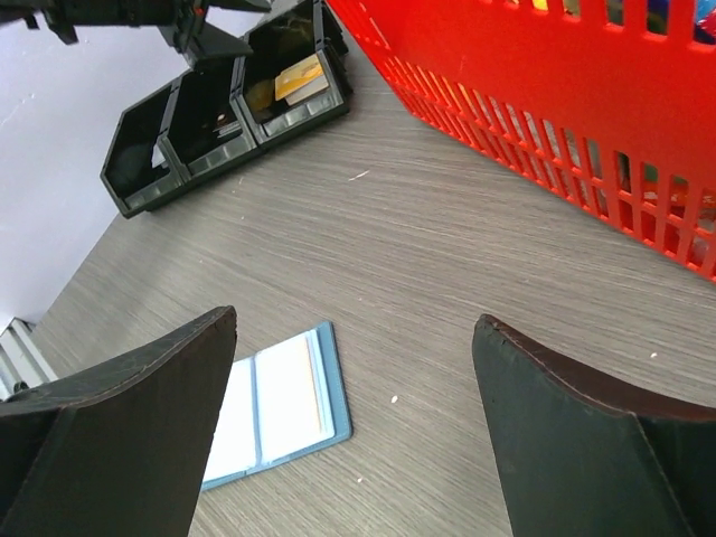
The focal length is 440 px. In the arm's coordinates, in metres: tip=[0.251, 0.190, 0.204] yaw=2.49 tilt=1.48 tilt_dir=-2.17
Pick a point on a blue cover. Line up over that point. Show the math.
Blue cover: at (324, 330)
Going straight down, the gripper lands at: (490, 436)
Error right in the picture ≈ -0.127 m
Error up in the picture ≈ 0.101 m
Picture right, in the arm's axes = (cos(yaw), sin(yaw)) = (cos(2.49), sin(2.49)) = (-0.795, 0.606)
Picture up, in the arm's axes = (-sin(yaw), cos(yaw)) = (-0.606, -0.795)
Move = error right · picture right + error up · picture up = -0.127 · (-0.795, 0.606) + 0.101 · (-0.606, -0.795) = (0.040, -0.157) m
New position = tip + move = (0.251, 0.190) + (0.040, -0.157) = (0.291, 0.033) m
Distance to move = √(0.040² + (-0.157)²) = 0.162 m
Lined up before moving (within 0.02 m)? 0.162 ≥ 0.02, so no
